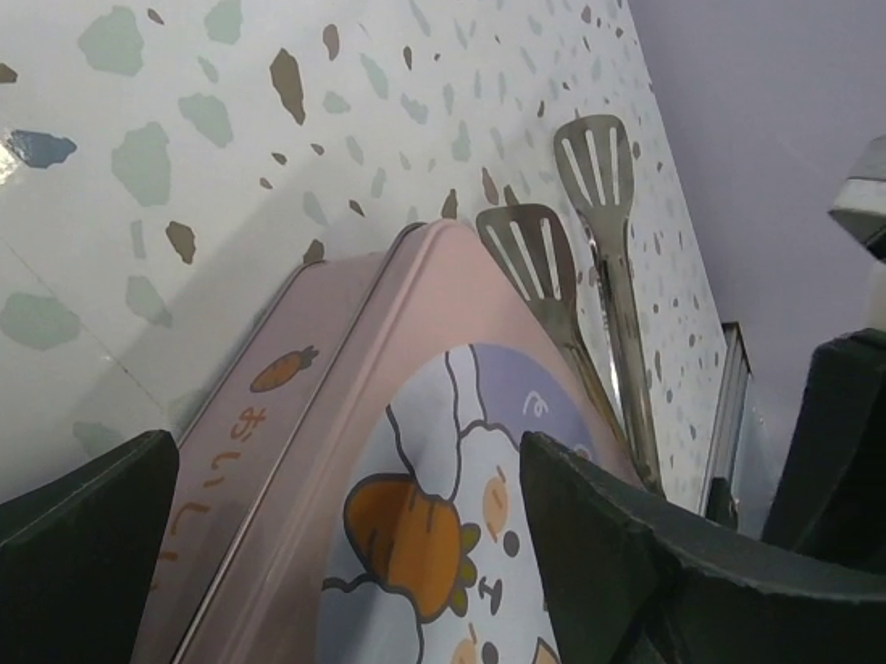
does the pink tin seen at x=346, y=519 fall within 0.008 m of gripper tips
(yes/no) No
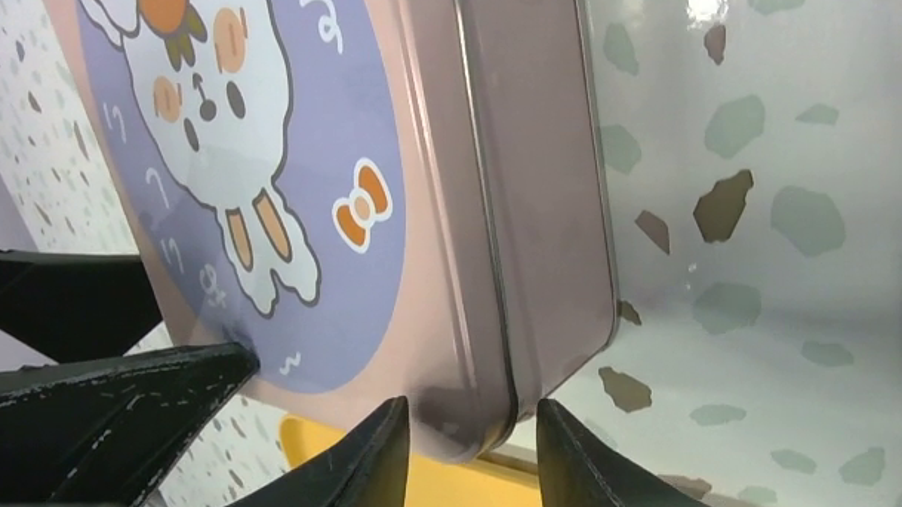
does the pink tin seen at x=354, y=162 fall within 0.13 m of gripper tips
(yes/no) Yes
